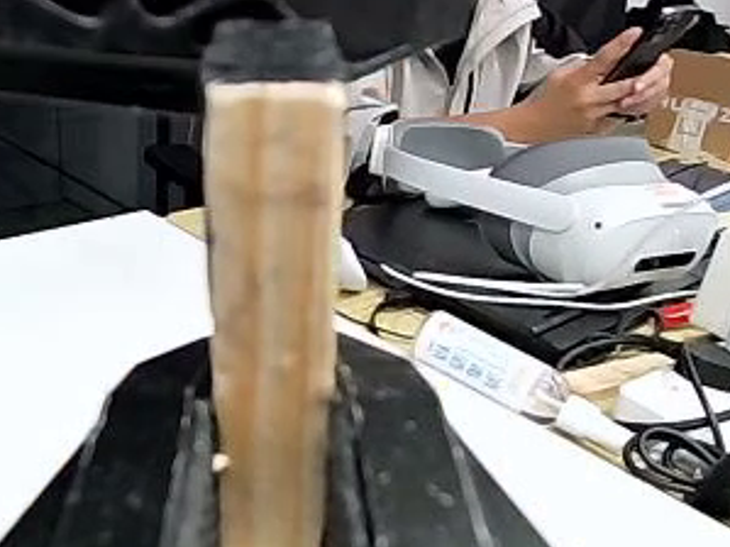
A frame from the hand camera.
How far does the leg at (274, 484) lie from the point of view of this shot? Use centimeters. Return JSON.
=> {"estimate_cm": 7.8}
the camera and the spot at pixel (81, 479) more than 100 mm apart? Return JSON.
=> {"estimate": false}
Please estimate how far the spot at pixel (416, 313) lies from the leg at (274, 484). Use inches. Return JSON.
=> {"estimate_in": 20.3}
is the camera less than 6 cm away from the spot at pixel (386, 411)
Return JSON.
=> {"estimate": false}
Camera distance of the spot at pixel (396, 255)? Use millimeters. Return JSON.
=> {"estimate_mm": 634}
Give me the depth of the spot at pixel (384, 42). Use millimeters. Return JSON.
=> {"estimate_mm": 80}
